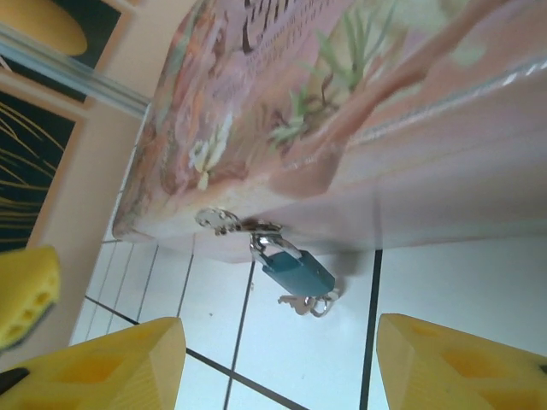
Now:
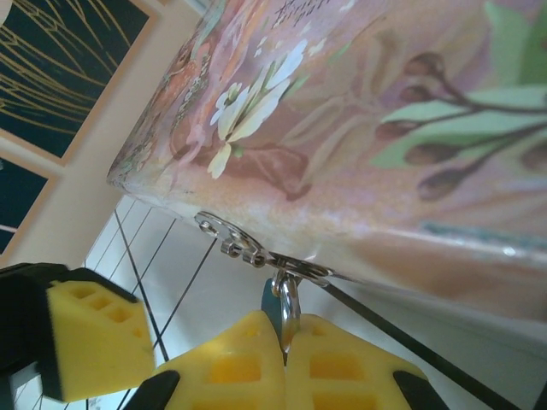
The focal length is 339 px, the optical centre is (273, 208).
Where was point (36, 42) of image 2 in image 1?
out of view
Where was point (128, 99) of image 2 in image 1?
[73, 195]
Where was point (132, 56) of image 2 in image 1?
[67, 158]
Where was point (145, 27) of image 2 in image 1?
[74, 131]
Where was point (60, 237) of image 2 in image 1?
[32, 344]
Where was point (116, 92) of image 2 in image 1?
[60, 192]
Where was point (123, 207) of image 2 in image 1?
[94, 286]
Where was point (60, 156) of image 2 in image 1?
hidden
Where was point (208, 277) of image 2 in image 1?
[197, 276]
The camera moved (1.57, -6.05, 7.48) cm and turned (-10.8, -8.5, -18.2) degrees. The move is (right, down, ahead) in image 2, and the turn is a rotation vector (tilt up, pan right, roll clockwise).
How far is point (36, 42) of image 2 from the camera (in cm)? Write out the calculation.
In image 1: out of view, so can't triangulate
Estimated depth ≈ 55.1 cm
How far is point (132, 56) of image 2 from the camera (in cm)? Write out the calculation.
In image 1: (67, 158)
Lens distortion: small
Without the rotation = (67, 158) rotated by (10.8, 8.5, 18.2) degrees = (155, 42)
Shift in x = 155 − 132 = 23 px
Pixels from centre = 155 − 273 = -118 px
Depth = (focal length × move right − pixels from centre × move ahead) / shift = (339 × 1.57 − (-118) × 7.48) / 23 = (532.23 − (-882.64)) / 23 = 1414.87 / 23 = 61.5 cm
